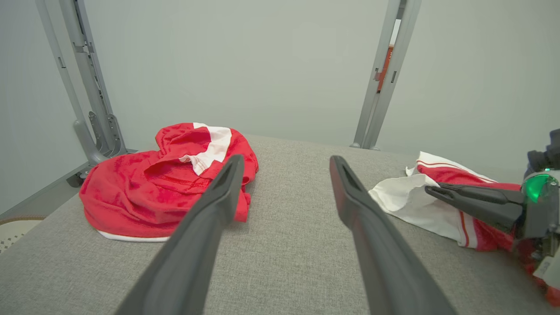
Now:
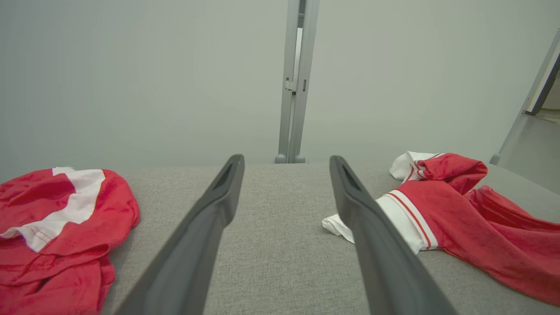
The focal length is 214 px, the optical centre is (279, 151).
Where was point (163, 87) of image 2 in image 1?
[262, 70]
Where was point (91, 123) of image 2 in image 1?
[201, 95]
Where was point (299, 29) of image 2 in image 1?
[397, 21]
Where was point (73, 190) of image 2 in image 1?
[210, 140]
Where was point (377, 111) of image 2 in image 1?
[470, 112]
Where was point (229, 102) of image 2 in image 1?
[316, 88]
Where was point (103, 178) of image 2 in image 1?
[230, 135]
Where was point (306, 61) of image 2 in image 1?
[400, 53]
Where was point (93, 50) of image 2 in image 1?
[213, 34]
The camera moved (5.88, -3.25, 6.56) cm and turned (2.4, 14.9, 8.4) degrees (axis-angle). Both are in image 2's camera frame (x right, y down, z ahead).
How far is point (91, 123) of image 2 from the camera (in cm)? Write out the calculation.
In image 1: (201, 95)
Lens distortion: too large to triangulate
Depth by eye ≈ 60.9 cm
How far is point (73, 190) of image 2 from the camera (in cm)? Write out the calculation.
In image 1: (210, 140)
Lens distortion: too large to triangulate
Depth by eye ≈ 28.3 cm
